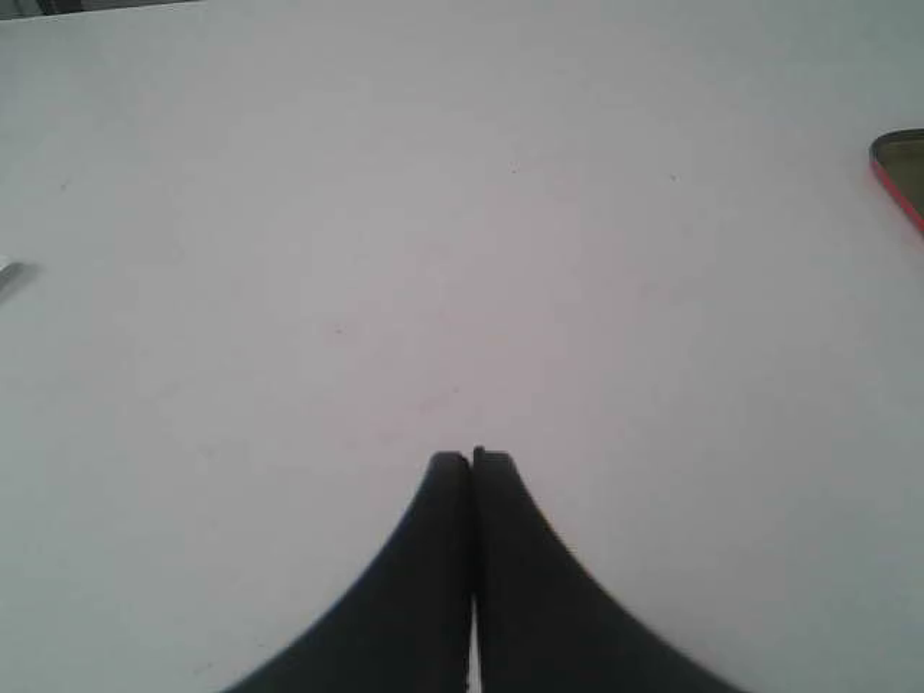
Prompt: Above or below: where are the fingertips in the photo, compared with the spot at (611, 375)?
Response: Below.

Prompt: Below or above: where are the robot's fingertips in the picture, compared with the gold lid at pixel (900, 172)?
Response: Below.

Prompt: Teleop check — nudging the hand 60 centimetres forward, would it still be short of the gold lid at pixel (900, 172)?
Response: no

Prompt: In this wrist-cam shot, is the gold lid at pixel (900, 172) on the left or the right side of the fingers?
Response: Right.

